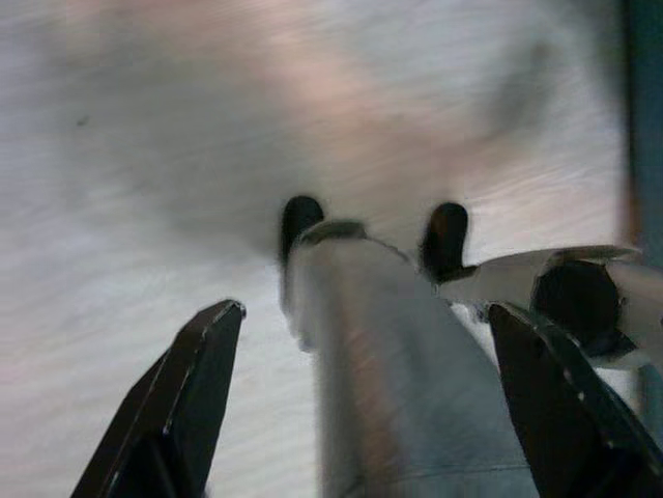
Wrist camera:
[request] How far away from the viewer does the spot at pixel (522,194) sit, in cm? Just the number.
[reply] 70.8
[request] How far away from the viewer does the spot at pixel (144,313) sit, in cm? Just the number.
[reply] 62.9
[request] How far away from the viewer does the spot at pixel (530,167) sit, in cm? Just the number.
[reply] 70.2
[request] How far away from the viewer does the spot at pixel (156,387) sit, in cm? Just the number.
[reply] 7.3
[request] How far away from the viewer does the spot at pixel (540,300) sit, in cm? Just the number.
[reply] 39.7
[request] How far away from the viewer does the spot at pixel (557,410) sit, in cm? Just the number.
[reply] 7.8
